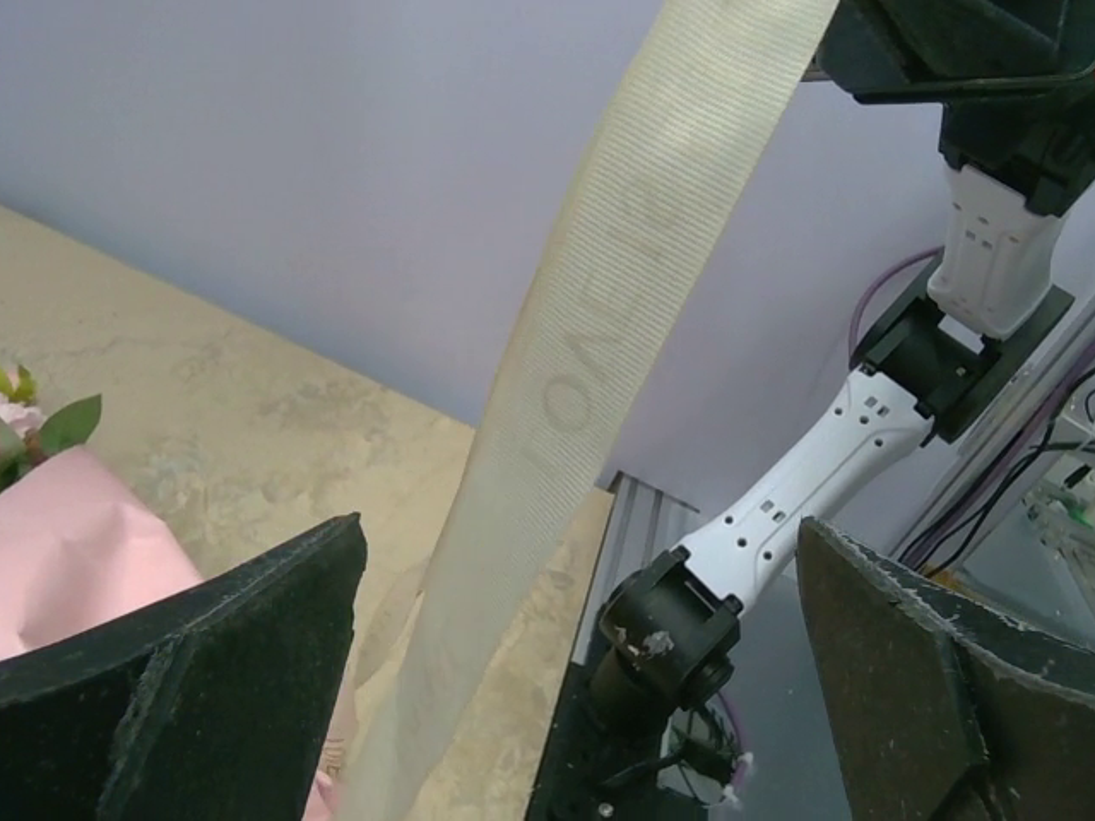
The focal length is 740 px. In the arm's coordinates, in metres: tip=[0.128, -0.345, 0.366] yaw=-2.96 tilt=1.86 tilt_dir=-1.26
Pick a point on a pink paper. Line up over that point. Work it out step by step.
Pink paper: at (60, 556)
Spot straight below the gripper: below the image
Error right in the image ≈ -0.181 m
Error up in the image ≈ 0.144 m
Image right, in the arm's axes = (cos(yaw), sin(yaw)) = (cos(-2.96), sin(-2.96)) = (-0.984, -0.181)
Image up, in the arm's axes = (-sin(yaw), cos(yaw)) = (0.181, -0.984)
Move = error right × image right + error up × image up = -0.181 × (-0.984, -0.181) + 0.144 × (0.181, -0.984) = (0.204, -0.109) m
Goal = tip + move = (0.128, -0.345) + (0.204, -0.109) = (0.332, -0.454) m
Distance to move = √(0.204² + (-0.109)²) = 0.231 m
Lined up to begin with (within 0.02 m)? 0.231 ≥ 0.02, so no
